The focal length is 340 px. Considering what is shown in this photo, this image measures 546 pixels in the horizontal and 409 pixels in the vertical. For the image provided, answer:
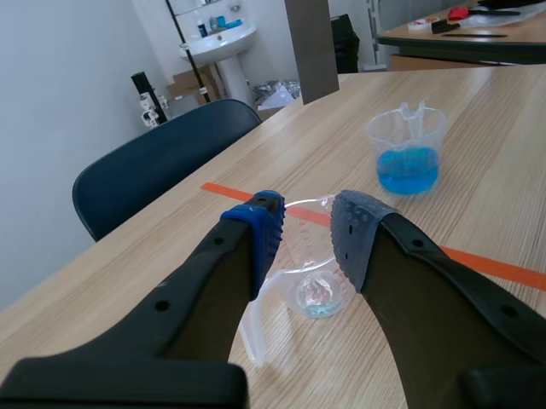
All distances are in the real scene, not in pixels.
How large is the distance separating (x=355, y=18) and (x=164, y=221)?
233.1 centimetres

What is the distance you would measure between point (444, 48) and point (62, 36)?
157.4cm

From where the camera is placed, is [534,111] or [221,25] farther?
[221,25]

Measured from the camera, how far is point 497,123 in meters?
0.511

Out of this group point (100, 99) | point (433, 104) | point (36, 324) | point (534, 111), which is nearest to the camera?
point (36, 324)

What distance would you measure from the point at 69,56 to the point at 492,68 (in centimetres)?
167.2

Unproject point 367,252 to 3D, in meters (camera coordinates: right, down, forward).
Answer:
(0.033, 0.015, 0.120)

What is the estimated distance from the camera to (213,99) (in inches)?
100.07

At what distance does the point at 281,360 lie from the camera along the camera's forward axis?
0.305 metres

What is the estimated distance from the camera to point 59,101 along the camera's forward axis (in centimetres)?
146.2

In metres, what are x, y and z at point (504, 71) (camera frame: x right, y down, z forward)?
(0.447, -0.273, 0.649)

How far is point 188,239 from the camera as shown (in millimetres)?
494

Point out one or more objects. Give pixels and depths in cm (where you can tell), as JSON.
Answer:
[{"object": "blue cup", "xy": [408, 153], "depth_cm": 38.4}, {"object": "empty cup", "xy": [311, 281]}, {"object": "plate", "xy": [311, 46], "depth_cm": 27.6}]

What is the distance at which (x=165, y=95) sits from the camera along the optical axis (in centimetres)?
232.7

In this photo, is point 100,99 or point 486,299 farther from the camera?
point 100,99

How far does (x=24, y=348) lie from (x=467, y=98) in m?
0.780

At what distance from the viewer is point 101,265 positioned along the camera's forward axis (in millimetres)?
505

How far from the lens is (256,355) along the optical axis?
301mm
